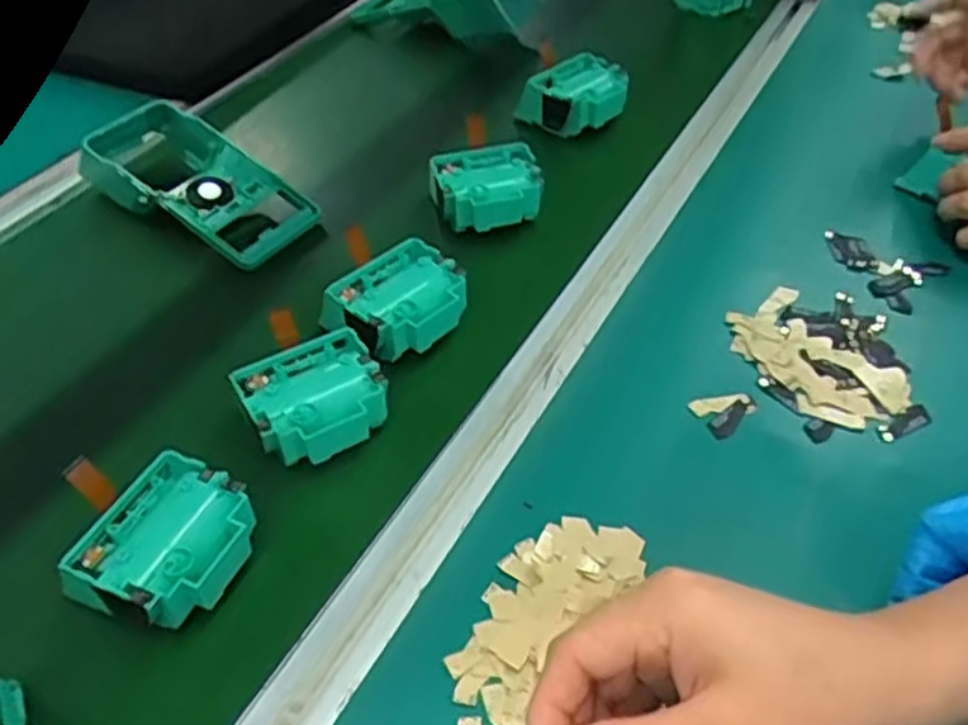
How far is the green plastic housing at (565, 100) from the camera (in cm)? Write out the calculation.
Endpoints: (520, 95), (628, 95)
Real size ≈ 9.3 cm
Size in the image = 628 - 520 = 108 px
Focal length ≈ 830 px
Depth = focal length * real size / size in the image = 830 * 9.3 / 108 = 71.5 cm
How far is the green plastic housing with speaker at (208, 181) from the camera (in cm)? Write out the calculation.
Endpoints: (105, 125), (282, 250)
Real size ≈ 16.7 cm
Size in the image = sqrt((282 - 105)^2 + (250 - 125)^2) = 217 px
Depth = focal length * real size / size in the image = 830 * 16.7 / 217 = 63.9 cm
